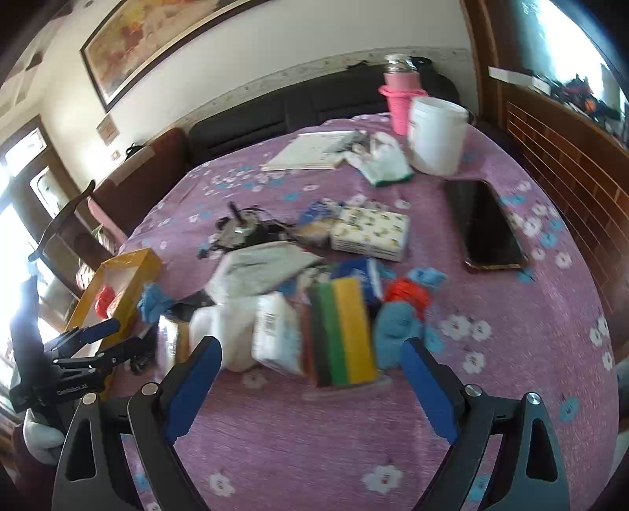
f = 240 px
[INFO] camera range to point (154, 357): 8 inches.
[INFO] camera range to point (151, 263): 14 inches.
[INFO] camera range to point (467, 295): 7 inches.
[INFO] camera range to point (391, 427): 5 inches.
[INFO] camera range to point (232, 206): 10 inches.
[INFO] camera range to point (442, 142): 10 inches.
